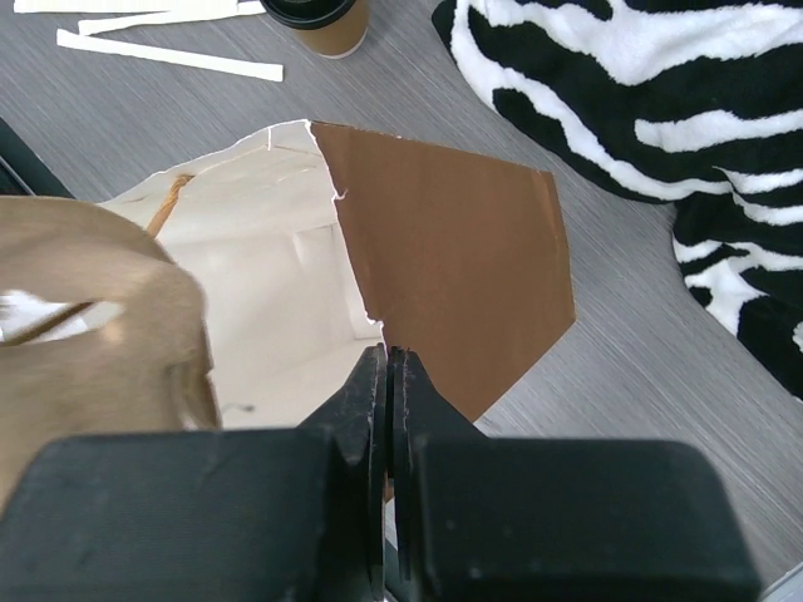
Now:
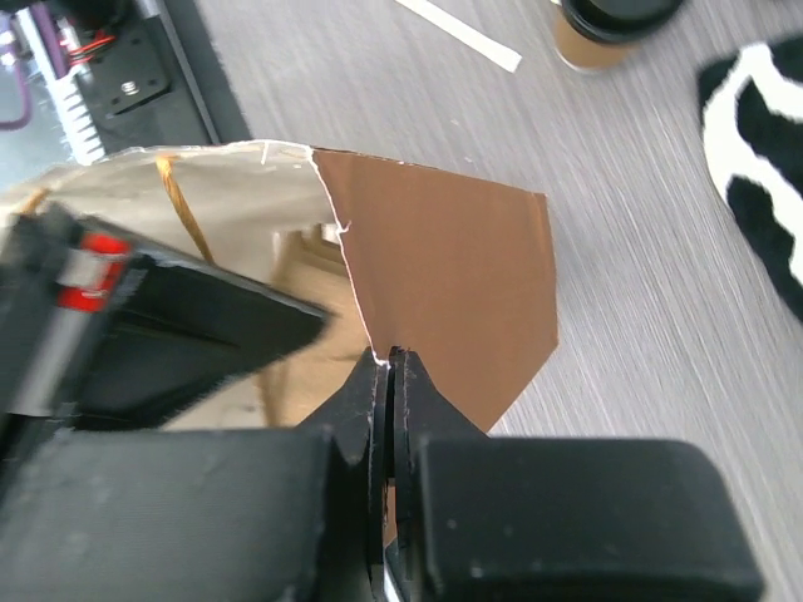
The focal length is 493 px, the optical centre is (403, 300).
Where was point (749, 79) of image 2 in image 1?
[469, 7]
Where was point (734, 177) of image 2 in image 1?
[494, 92]
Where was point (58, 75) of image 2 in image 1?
out of view
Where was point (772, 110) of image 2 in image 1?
[493, 24]
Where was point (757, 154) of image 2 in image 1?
[504, 67]
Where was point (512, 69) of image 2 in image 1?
[281, 78]
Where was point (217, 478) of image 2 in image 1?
on the gripper
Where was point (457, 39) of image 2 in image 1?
[230, 73]
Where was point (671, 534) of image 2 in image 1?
on the gripper
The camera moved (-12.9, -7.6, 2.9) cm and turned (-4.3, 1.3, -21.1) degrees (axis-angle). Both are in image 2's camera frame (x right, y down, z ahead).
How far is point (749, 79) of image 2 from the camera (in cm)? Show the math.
In image 1: (469, 7)
Lens distortion: small
Without the rotation = (469, 7) rotated by (4.3, -1.3, 21.1) degrees = (573, 1)
Disparity in x = 573 - 749 = -176 px
Pixels from centre = 573 - 403 = 170 px
Depth = (focal length * move right - pixels from centre * move ahead) / disparity = (493 * (-12.9) - 170 * 2.9) / (-176) = (-6359.7 - 493) / (-176) = -6852.7 / (-176) = 38.9 cm
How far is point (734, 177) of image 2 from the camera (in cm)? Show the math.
In image 1: (494, 92)
Lens distortion: small
Without the rotation = (494, 92) rotated by (4.3, -1.3, 21.1) degrees = (563, 96)
Disparity in x = 563 - 734 = -171 px
Pixels from centre = 563 - 403 = 160 px
Depth = (focal length * move right - pixels from centre * move ahead) / disparity = (493 * (-12.9) - 160 * 2.9) / (-171) = (-6359.7 - 464) / (-171) = -6823.7 / (-171) = 39.9 cm
